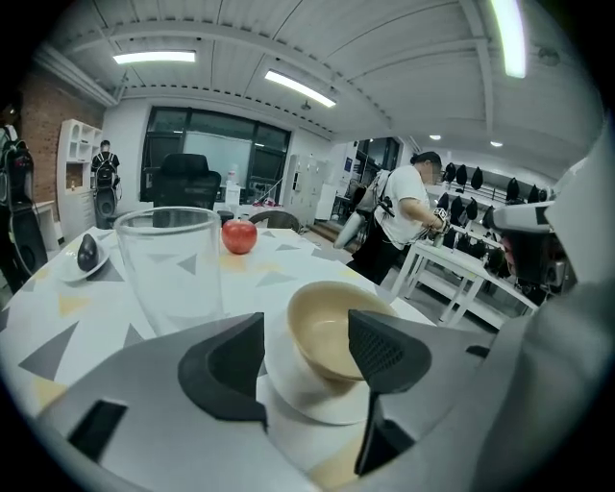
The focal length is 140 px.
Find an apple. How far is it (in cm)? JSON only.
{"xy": [237, 233], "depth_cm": 28.1}
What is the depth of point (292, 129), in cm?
336.0
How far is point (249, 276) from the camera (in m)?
0.242
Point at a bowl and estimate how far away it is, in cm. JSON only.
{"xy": [332, 357], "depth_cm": 12.8}
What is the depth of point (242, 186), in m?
3.455
